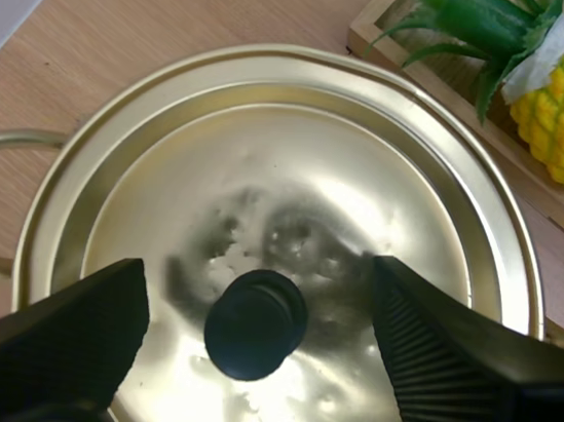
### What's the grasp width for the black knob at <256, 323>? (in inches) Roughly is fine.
Looks like 1 in.

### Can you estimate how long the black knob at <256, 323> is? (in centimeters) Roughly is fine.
I make the black knob at <256, 323> about 3 cm.

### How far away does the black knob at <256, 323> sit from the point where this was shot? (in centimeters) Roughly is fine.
Close to 10 cm.

